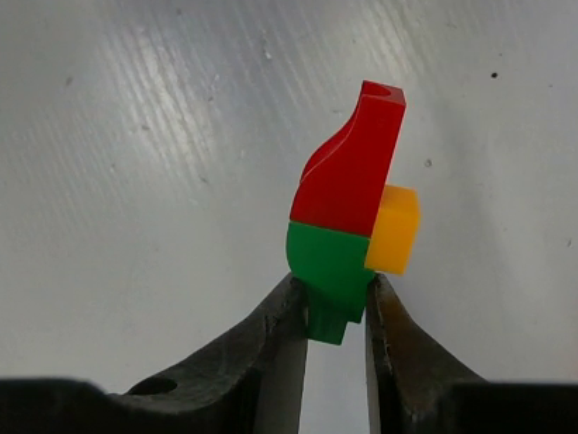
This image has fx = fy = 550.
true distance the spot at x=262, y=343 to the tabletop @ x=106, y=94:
6.2 in
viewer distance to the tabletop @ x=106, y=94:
8.7 in
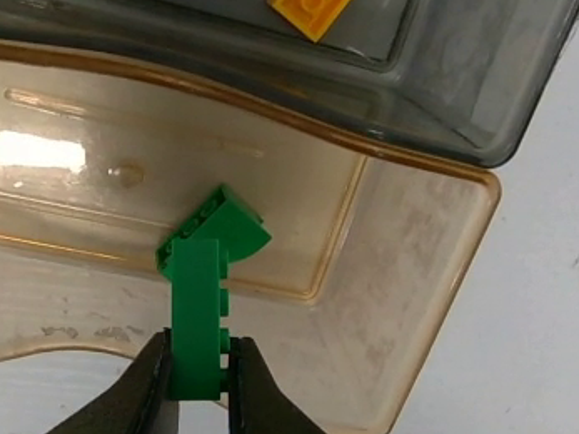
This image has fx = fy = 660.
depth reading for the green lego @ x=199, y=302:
5.1 in
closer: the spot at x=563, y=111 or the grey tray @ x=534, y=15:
the grey tray @ x=534, y=15
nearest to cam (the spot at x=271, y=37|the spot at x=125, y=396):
the spot at x=125, y=396
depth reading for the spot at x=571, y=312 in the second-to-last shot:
8.3 in
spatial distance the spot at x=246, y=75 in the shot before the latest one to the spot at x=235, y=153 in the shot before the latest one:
1.2 in
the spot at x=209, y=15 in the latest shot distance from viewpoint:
7.4 in
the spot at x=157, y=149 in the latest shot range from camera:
7.8 in
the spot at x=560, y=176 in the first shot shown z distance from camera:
8.0 in
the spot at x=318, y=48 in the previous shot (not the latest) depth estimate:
8.2 in
